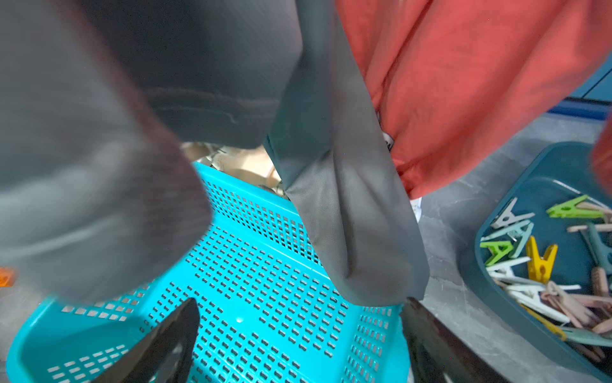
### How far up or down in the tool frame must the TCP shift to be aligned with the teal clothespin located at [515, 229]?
8.7 cm down

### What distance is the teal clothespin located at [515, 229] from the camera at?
28.7 cm

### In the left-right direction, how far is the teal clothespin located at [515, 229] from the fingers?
28.7 cm to the right

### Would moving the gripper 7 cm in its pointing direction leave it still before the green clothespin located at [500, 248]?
yes

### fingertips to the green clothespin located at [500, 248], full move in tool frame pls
26.8 cm to the right; 10.9 cm down; 16.3 cm forward

